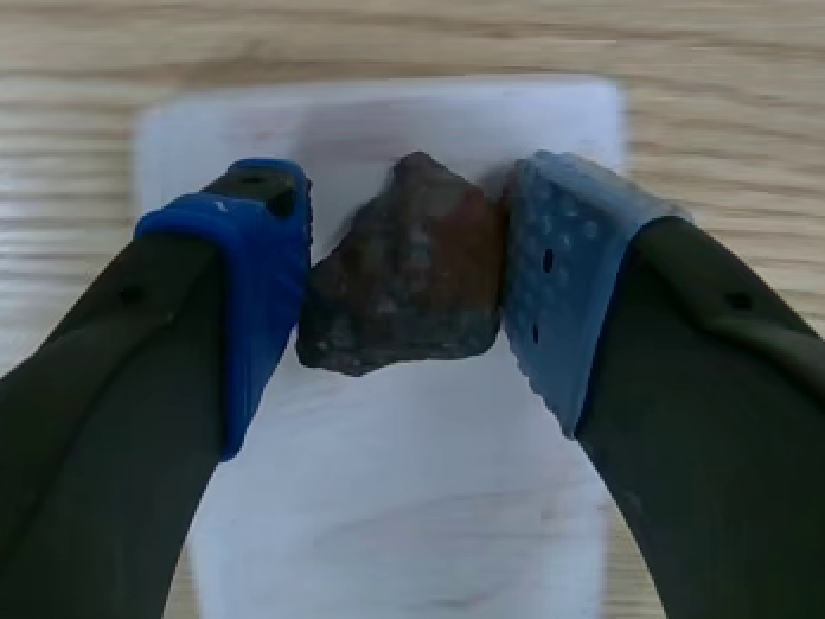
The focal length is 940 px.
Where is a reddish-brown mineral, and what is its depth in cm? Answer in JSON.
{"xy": [411, 285], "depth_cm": 13.0}
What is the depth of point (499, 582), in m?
0.135
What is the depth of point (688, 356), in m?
0.092
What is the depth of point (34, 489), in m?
0.070
